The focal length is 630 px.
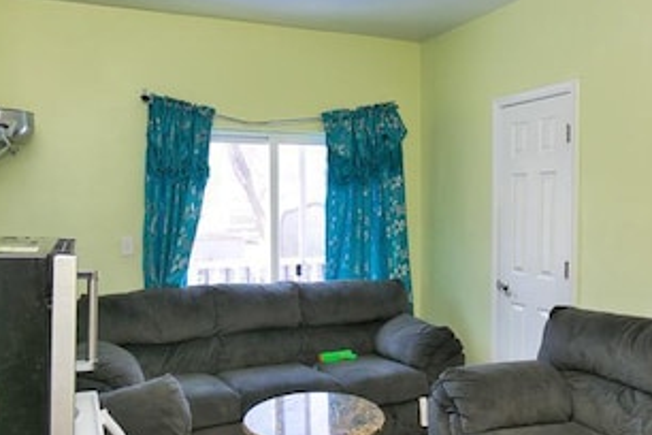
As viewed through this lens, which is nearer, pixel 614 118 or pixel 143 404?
pixel 143 404

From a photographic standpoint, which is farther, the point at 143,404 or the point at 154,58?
the point at 154,58

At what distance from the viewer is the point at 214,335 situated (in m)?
3.94

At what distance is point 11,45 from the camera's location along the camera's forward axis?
3742 millimetres

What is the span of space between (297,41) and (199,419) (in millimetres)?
2613

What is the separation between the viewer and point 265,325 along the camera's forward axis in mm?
4018

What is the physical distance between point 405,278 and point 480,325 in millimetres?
692

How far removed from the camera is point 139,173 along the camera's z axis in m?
4.10

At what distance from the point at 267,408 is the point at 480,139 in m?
2.27

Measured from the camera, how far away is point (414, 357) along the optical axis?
3.86 m

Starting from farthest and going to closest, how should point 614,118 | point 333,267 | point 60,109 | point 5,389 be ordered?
point 333,267
point 60,109
point 614,118
point 5,389

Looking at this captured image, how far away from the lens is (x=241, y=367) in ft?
13.0

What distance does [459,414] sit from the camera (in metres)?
2.77

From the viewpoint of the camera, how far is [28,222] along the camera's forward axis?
383cm

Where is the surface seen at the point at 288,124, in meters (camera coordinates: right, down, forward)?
(-0.26, -0.66, 4.46)

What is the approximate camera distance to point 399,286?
441 cm

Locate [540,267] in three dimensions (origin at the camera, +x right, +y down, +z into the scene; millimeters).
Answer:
(1260, 293, 3615)

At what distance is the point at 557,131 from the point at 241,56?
84.4 inches

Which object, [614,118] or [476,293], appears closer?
[614,118]

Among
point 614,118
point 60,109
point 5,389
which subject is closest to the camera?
point 5,389

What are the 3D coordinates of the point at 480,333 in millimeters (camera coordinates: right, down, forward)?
(1043, 778, 4158)

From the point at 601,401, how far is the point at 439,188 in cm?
212

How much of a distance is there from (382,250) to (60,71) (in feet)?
8.04
